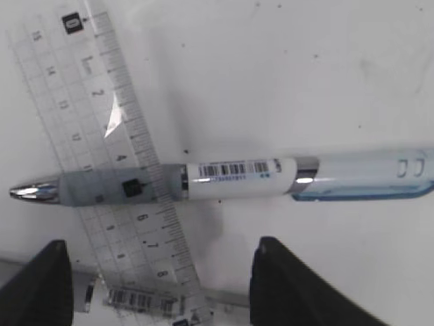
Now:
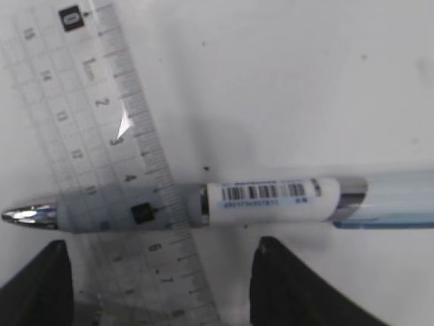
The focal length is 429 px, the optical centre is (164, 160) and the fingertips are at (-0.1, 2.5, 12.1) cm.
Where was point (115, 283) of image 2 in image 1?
[108, 248]
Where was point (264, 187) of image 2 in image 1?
[234, 166]
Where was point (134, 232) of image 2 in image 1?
[125, 204]
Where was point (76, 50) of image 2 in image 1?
[76, 49]
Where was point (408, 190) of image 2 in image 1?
[353, 166]
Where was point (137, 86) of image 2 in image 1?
[127, 80]
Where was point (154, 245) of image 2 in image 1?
[142, 215]
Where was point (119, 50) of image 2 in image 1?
[112, 49]
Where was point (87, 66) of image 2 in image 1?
[85, 62]
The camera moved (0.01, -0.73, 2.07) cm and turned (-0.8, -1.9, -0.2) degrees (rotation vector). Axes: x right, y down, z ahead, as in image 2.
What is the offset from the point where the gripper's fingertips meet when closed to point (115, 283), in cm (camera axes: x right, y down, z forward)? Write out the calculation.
In image 1: (108, 248)
Lens distortion: small
Corrected for the turn = (108, 248) rotated by (0.8, 1.9, 0.2) degrees = (122, 241)
Disparity in y = 241 - 283 = -42 px
Pixels from centre = 241 - 160 = 81 px
Depth = (focal length · move down - pixels from centre · move ahead) / disparity = (429 · (-0.73) - 81 · 2.07) / (-42) = (-313.17 - 167.67) / (-42) = -480.84 / (-42) = 11.4 cm
Right of the camera = (x - centre x) · depth / focal length = (115 - 164) · 11.4 / 429 = -1.3 cm
Down from the camera = (y - centre y) · depth / focal length = (283 - 160) · 11.4 / 429 = 3.3 cm
From the fingertips = (right, down, depth) - fingertips = (-1.3, 3.3, 11.4) - (-0.1, 2.5, 12.1) = (-1.2, 0.8, -0.7) cm
Between the fingers? yes
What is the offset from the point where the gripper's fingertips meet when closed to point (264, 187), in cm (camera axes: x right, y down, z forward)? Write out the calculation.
In image 1: (234, 166)
Lens distortion: small
Corrected for the turn = (234, 166) rotated by (0.8, 1.9, 0.2) degrees = (249, 160)
Disparity in y = 160 - 187 = -27 px
Pixels from centre = 160 - 160 = 0 px
Depth = (focal length · move down - pixels from centre · move ahead) / disparity = (429 · (-0.73) - 0 · 2.07) / (-27) = (-313.17 - 0) / (-27) = -313.17 / (-27) = 11.6 cm
Right of the camera = (x - centre x) · depth / focal length = (264 - 164) · 11.6 / 429 = 2.7 cm
Down from the camera = (y - centre y) · depth / focal length = (187 - 160) · 11.6 / 429 = 0.7 cm
From the fingertips = (right, down, depth) - fingertips = (2.7, 0.7, 11.6) - (-0.1, 2.5, 12.1) = (2.8, -1.8, -0.5) cm
Between the fingers? no
